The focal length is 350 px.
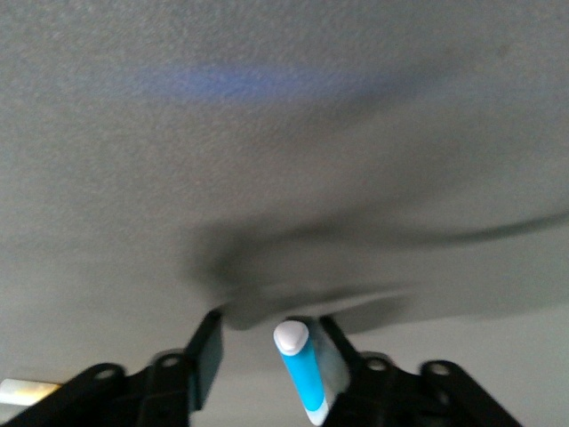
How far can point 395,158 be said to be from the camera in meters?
0.09

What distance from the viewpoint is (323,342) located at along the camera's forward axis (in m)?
0.15

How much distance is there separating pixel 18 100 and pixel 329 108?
0.07 meters

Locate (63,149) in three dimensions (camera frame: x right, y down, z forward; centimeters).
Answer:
(-6.0, -1.7, 9.1)

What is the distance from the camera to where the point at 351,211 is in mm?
102

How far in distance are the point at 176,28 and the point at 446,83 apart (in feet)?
0.18

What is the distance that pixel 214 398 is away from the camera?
0.851 ft

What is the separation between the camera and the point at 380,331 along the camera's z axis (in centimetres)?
16.1

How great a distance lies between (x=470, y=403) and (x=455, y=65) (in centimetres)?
8.5

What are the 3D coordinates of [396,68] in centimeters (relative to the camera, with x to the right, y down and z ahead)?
(2.3, -3.0, 7.1)

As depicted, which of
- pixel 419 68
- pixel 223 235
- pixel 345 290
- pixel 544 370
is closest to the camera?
pixel 419 68

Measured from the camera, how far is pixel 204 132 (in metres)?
0.09

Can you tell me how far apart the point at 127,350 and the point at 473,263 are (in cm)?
18.4

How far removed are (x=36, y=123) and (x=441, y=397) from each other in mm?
129

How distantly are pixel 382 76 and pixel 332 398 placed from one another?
0.259 ft

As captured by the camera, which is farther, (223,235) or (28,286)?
(28,286)

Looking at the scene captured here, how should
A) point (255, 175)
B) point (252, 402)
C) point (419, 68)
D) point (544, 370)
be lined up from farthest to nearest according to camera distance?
point (252, 402) → point (544, 370) → point (255, 175) → point (419, 68)

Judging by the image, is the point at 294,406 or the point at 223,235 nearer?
the point at 223,235

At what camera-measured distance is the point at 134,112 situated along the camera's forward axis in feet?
0.27

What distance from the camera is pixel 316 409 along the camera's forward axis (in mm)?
176

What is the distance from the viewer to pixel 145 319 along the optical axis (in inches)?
6.52

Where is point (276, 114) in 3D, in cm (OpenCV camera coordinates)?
(-0.2, -2.3, 8.0)

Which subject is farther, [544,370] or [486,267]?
[544,370]
